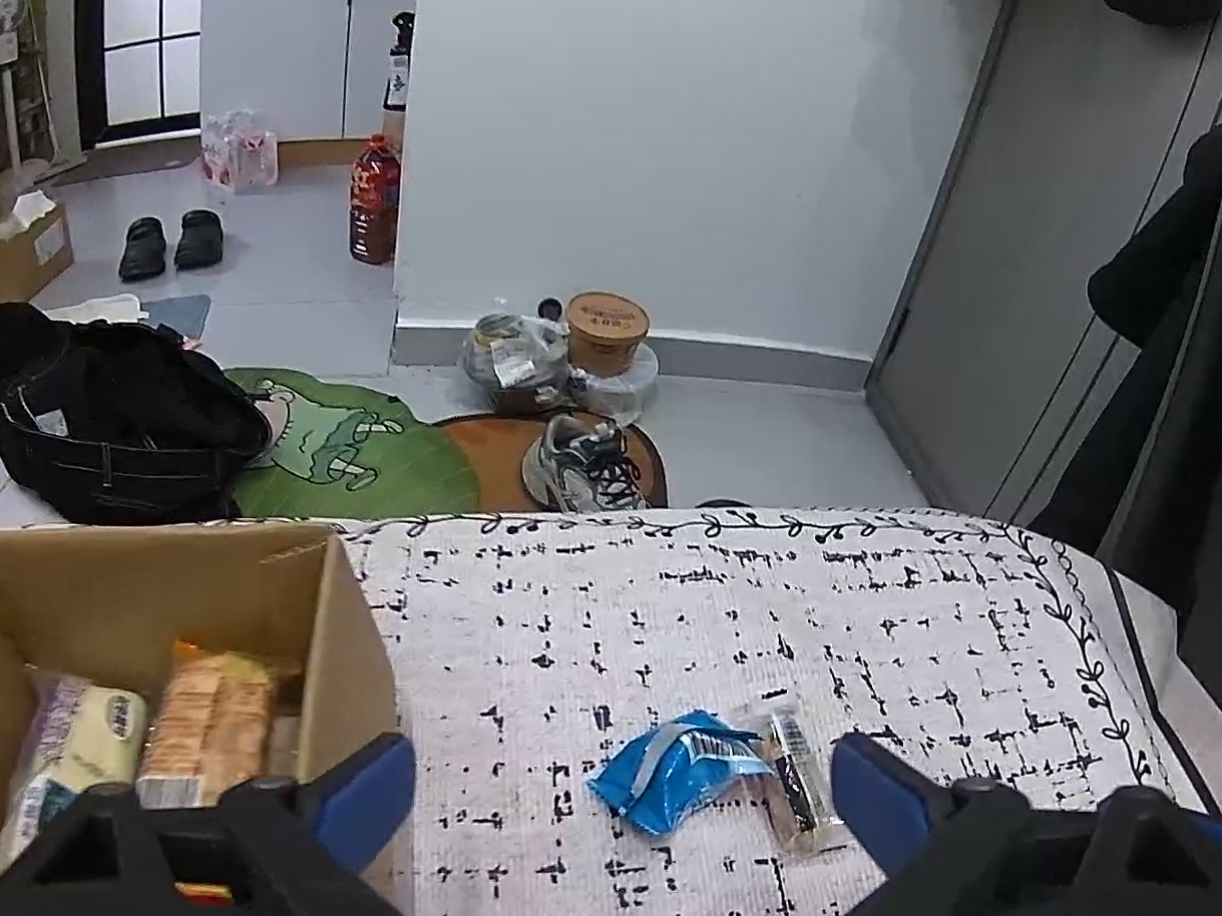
<question>which of the sneaker and the cardboard box at pixel <100, 603> does the camera see from farther away</question>
<answer>sneaker</answer>
<question>which of the small blue packet and the black bag at pixel <128, 427> does the camera see from farther away</question>
<answer>black bag</answer>
<question>Work out how far the black bag at pixel <128, 427> is from the cardboard box at pixel <100, 603>. Measure in metres.</question>
<answer>0.755</answer>
<question>Measure the straight-line distance from the sneaker at pixel <579, 468> to the small blue packet at pixel <685, 762>. Measure in metres.</question>
<answer>0.731</answer>
<question>wondering how long the small blue packet is
Measure in metres.</question>
<answer>0.053</answer>
<question>I need the width of the small blue packet. Measure in metres.</question>
<answer>0.032</answer>
